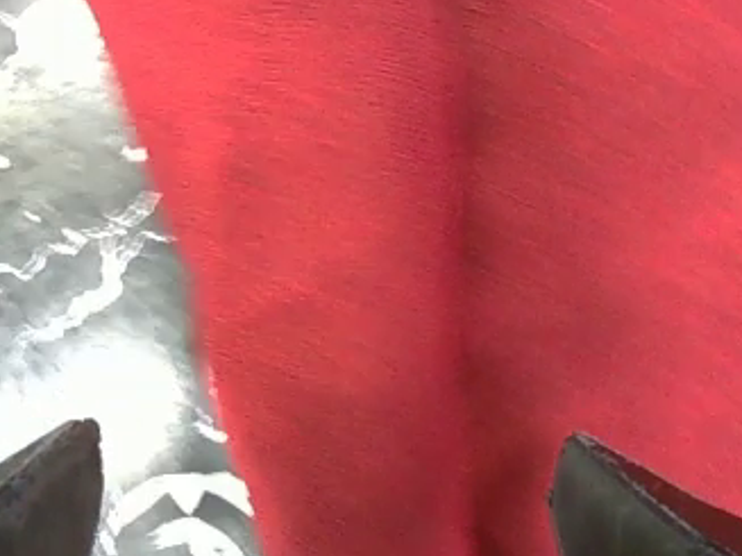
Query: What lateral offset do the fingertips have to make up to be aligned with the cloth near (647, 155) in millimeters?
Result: right: 69
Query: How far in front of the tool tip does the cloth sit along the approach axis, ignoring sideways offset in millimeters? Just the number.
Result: 67
